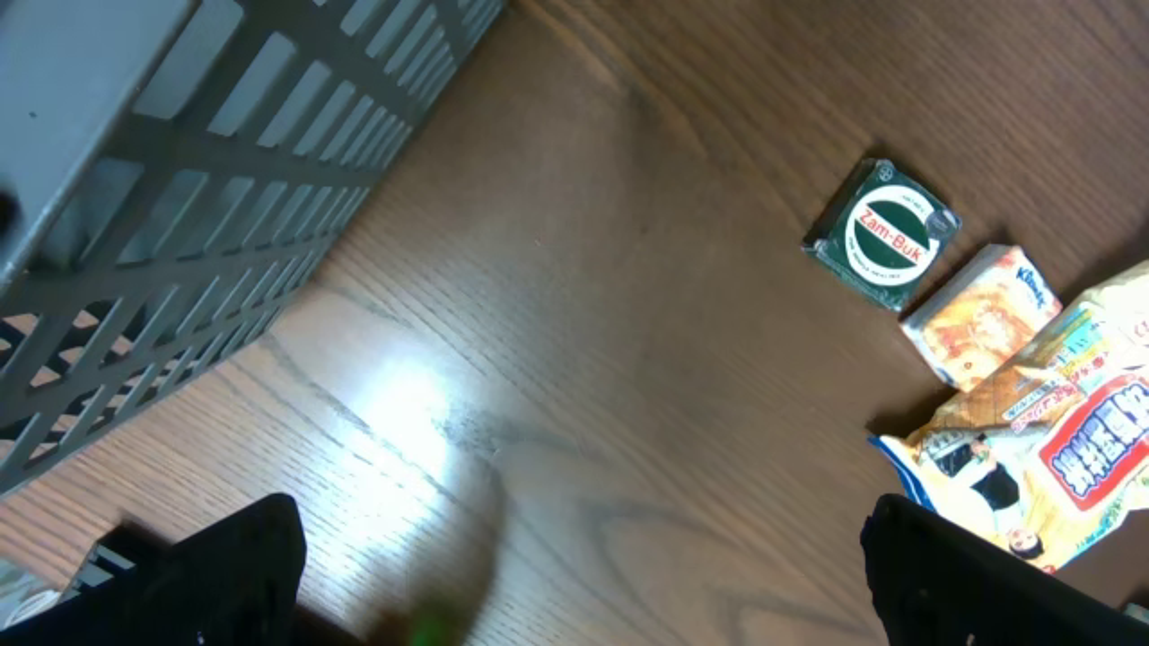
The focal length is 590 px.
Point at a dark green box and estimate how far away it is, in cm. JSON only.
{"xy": [884, 230], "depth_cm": 32.7}
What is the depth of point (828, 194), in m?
0.347
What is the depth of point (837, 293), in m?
0.355
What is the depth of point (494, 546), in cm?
36.9
